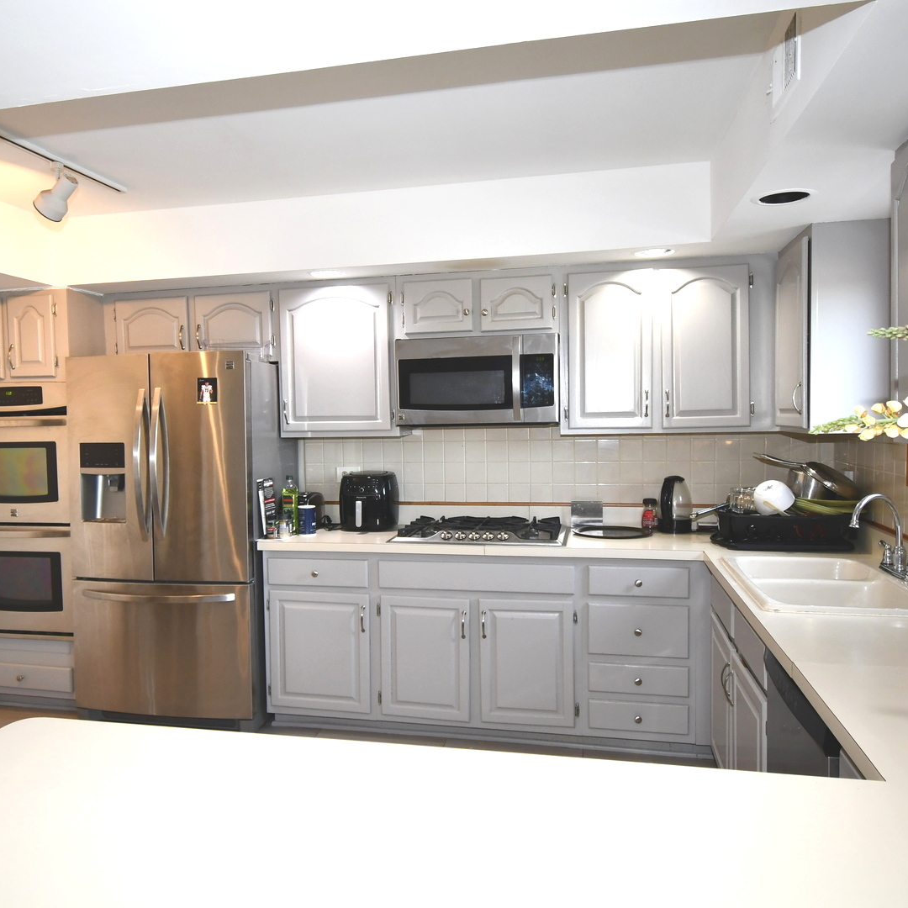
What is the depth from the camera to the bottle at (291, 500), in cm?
394.2
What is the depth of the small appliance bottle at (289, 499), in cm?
394.2
